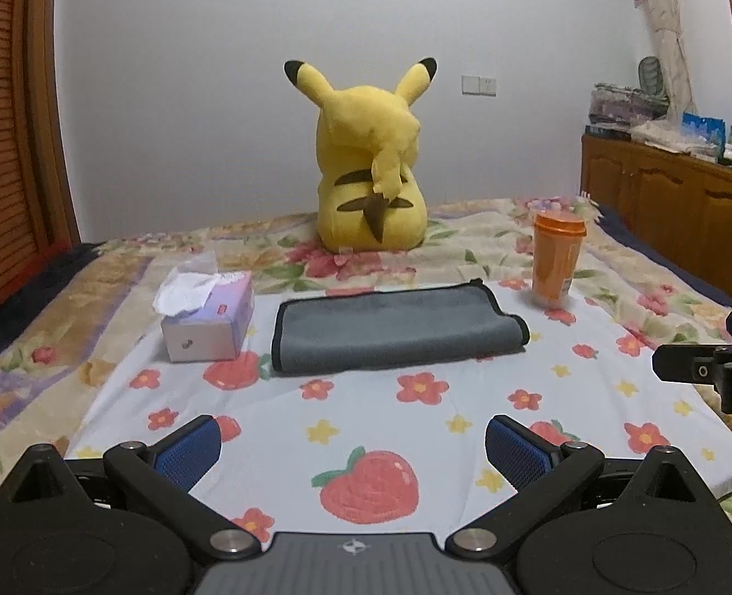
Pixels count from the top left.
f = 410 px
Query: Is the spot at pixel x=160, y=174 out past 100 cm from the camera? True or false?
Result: true
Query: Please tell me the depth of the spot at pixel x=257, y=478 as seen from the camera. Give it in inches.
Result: 12.0 in
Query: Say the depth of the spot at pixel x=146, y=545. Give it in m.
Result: 0.050 m
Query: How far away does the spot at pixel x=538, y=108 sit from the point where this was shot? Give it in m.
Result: 1.745 m
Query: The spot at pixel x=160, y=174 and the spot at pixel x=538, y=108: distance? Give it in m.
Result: 1.804 m
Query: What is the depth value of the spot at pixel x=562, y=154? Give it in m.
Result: 1.856 m
